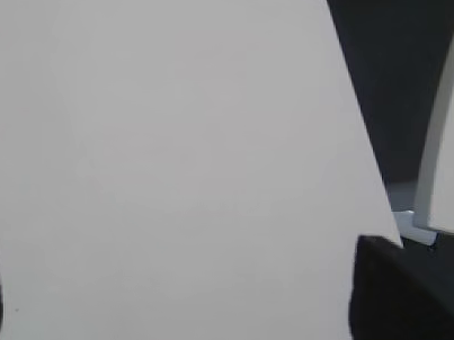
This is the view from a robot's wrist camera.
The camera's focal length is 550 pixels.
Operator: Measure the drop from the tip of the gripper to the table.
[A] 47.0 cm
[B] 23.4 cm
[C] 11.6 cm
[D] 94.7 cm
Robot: B
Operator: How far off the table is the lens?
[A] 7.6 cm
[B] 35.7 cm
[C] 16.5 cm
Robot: B
